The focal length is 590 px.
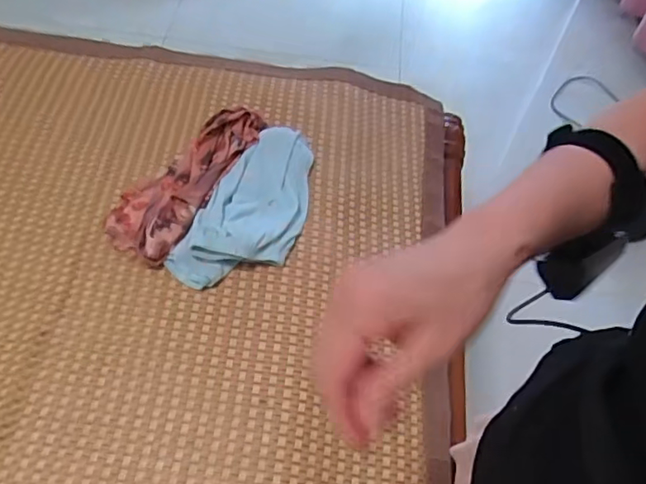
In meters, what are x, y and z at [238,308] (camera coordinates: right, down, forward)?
(-0.112, 0.088, 0.784)

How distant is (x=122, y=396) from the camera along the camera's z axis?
0.703m

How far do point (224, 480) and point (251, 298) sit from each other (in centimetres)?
23.4

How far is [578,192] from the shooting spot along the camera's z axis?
1.110ft

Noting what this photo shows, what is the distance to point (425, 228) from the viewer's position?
93.8 cm

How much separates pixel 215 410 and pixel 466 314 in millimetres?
488

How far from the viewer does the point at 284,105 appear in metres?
1.070

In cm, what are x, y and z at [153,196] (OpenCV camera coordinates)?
(-24.2, -6.4, 84.5)

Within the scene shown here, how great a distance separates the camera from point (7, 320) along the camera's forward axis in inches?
29.33

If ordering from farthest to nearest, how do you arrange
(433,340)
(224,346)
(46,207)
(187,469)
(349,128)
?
1. (349,128)
2. (46,207)
3. (224,346)
4. (187,469)
5. (433,340)

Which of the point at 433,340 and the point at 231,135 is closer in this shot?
the point at 433,340

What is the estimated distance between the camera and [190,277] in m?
0.792

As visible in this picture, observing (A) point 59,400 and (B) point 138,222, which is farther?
(B) point 138,222

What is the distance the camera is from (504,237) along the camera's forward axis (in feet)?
1.010

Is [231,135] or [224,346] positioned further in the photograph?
[231,135]

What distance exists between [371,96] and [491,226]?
0.791 meters

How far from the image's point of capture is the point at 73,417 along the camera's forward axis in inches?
27.08

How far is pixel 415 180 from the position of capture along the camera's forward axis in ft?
3.311

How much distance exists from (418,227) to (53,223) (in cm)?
54.2

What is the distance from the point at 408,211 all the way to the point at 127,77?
562mm

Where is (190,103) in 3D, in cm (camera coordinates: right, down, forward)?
(-24.8, -25.9, 110.9)

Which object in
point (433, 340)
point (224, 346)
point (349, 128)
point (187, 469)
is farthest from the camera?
point (349, 128)

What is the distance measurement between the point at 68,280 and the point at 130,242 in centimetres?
9.4
